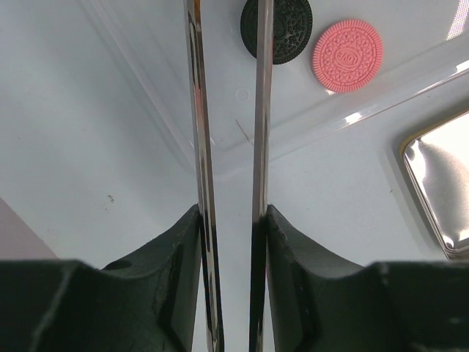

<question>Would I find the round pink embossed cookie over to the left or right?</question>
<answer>right</answer>
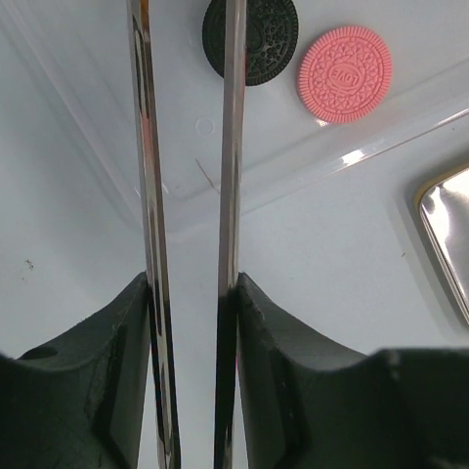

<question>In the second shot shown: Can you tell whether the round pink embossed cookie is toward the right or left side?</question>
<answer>right</answer>
